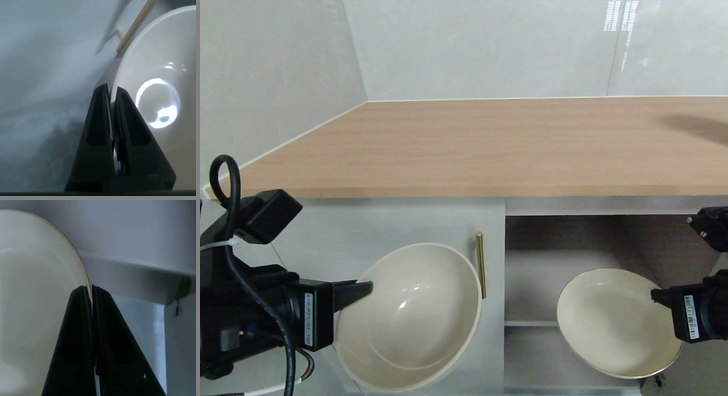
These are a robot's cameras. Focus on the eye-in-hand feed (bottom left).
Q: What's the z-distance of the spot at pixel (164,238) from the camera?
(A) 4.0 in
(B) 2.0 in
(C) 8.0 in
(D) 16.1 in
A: D
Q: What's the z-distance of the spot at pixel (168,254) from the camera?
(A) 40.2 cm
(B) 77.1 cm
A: A
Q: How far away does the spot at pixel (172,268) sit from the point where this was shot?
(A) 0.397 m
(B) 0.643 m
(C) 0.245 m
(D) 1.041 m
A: A
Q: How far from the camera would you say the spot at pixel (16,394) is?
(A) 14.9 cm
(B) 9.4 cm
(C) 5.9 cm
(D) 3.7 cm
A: A
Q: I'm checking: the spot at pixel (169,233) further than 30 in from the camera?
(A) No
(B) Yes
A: A
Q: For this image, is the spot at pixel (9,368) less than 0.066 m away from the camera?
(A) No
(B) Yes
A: A
